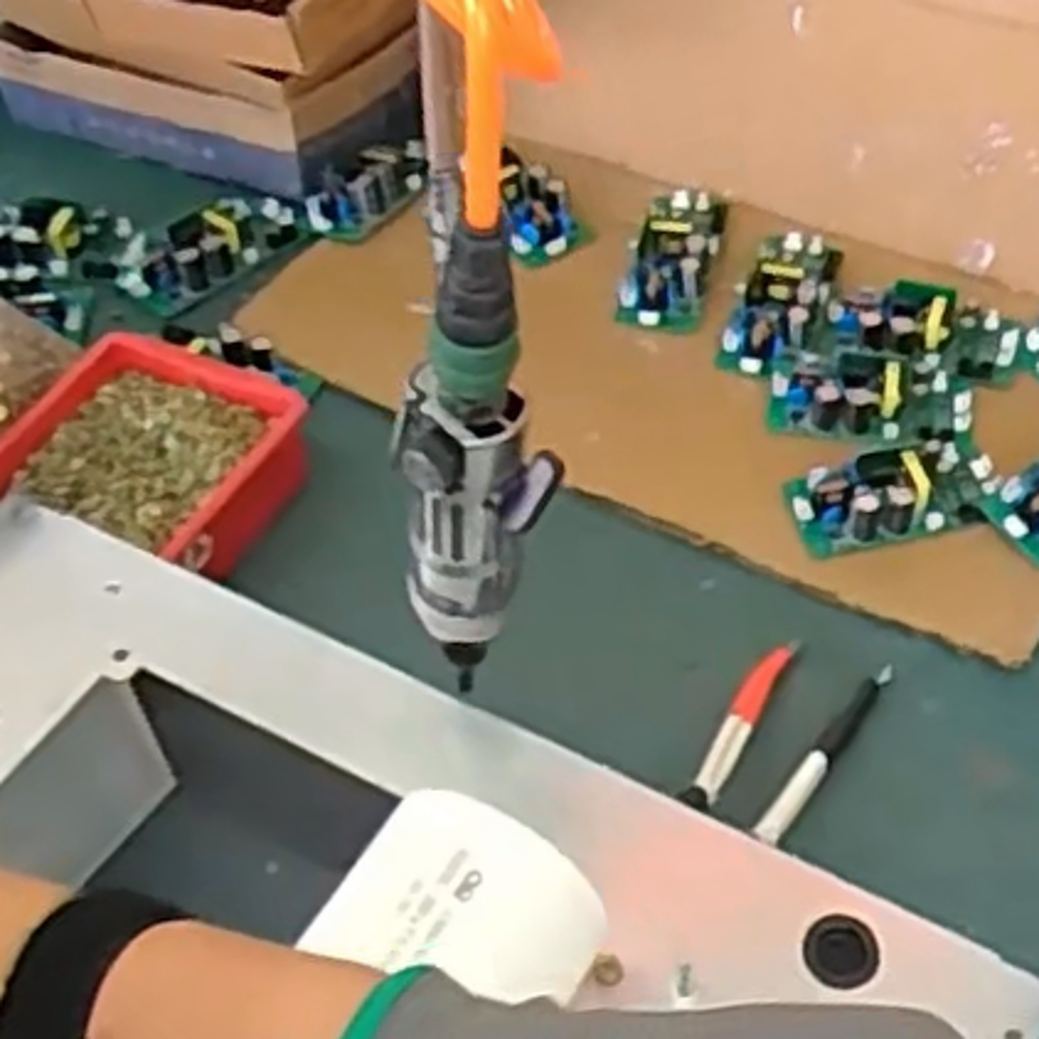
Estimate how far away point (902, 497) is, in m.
0.781
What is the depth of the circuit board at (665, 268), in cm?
92.2
